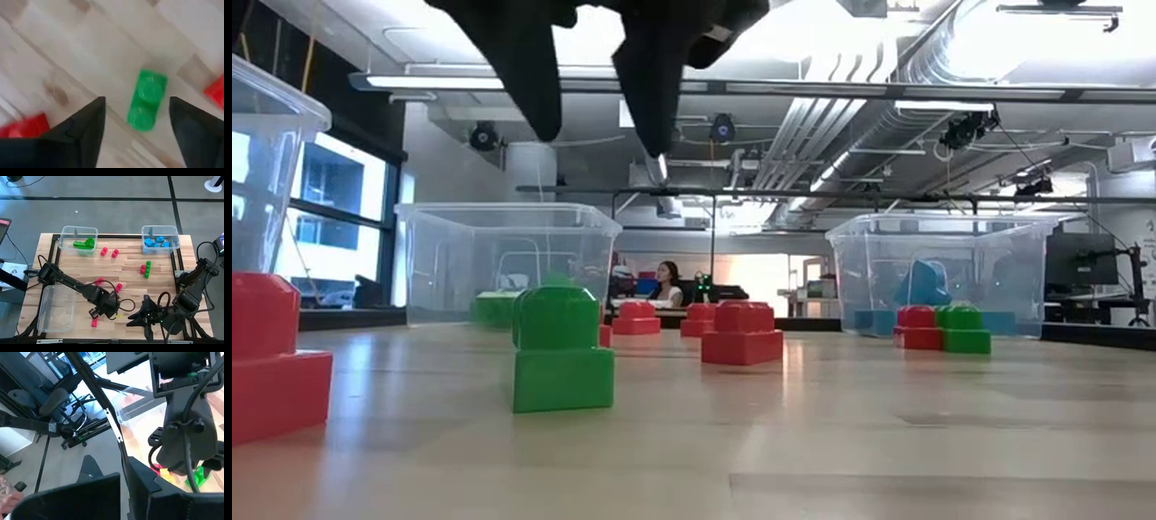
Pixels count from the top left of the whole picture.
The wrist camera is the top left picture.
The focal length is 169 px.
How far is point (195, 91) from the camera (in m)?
0.197
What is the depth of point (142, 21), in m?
0.193
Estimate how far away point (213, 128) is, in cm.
6.5
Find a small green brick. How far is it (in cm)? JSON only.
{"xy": [146, 100], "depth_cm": 16.9}
